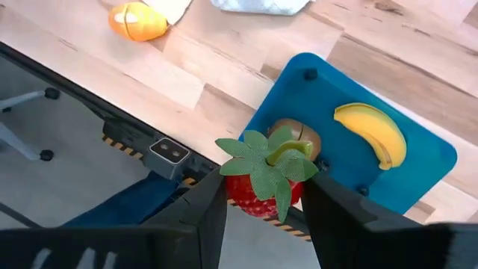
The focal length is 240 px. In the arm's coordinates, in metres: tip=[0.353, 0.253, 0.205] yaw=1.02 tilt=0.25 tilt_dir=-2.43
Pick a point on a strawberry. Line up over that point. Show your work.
Strawberry: pixel (263, 187)
Spot straight below the gripper: (267, 175)
Error right in the image ~ 0.001 m
Error up in the image ~ 0.004 m
Image right, in the arm's axes = (cos(yaw), sin(yaw)) = (cos(1.02), sin(1.02)) = (0.523, 0.852)
Image up, in the arm's axes = (-sin(yaw), cos(yaw)) = (-0.852, 0.523)
Move = error right * image right + error up * image up = 0.001 * (0.523, 0.852) + 0.004 * (-0.852, 0.523) = (-0.003, 0.003) m
New position = tip + move = (0.353, 0.253) + (-0.003, 0.003) = (0.350, 0.256) m
Distance to move = sqrt((-0.003)**2 + 0.003**2) = 0.004 m
Lined up before moving (within 0.02 m)? 0.004 < 0.02, so yes
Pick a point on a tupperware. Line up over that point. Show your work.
Tupperware: pixel (351, 160)
Spot straight below the gripper: (267, 175)
Error right in the image ~ 0.077 m
Error up in the image ~ -0.069 m, ignoring height (the point only appears above the landing spot because of the viewpoint)
Image right, in the arm's axes = (cos(yaw), sin(yaw)) = (cos(1.02), sin(1.02)) = (0.523, 0.852)
Image up, in the arm's axes = (-sin(yaw), cos(yaw)) = (-0.852, 0.523)
Move = error right * image right + error up * image up = 0.077 * (0.523, 0.852) + (-0.069) * (-0.852, 0.523) = (0.099, 0.030) m
New position = tip + move = (0.353, 0.253) + (0.099, 0.030) = (0.452, 0.283) m
Distance to move = sqrt(0.099**2 + 0.030**2) = 0.103 m
Lined up before moving (within 0.02 m)? 0.103 >= 0.02, so no
